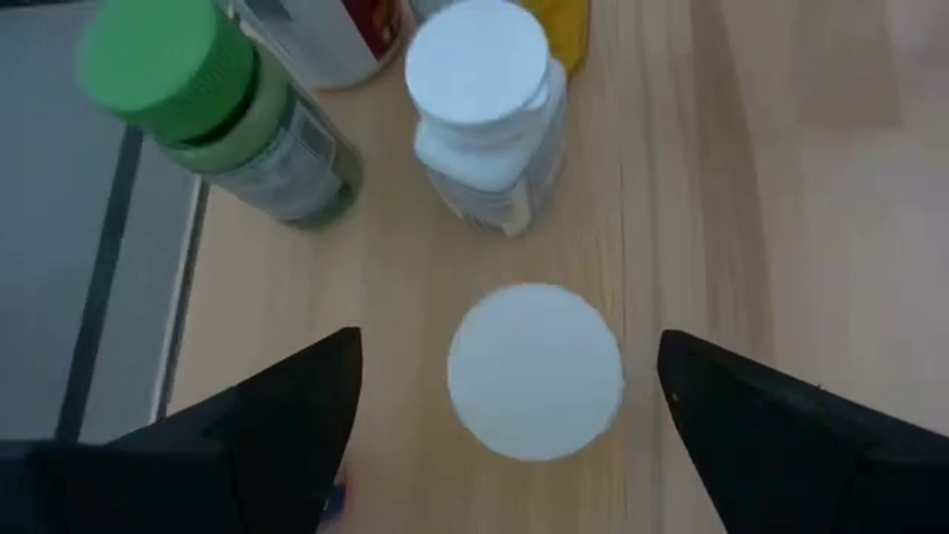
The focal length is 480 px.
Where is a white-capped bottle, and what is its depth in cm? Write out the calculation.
Position in the image: (536, 368)
Opposite edges: (536, 284), (536, 460)
Span in the image = 460 - 284 = 176 px
Actual span ≈ 4.4 cm
Depth = focal length · actual span / span in the image = 480 · 4.4 / 176 = 12.0 cm
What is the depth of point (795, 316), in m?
0.22
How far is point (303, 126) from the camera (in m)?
0.17
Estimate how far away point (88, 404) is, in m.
1.11
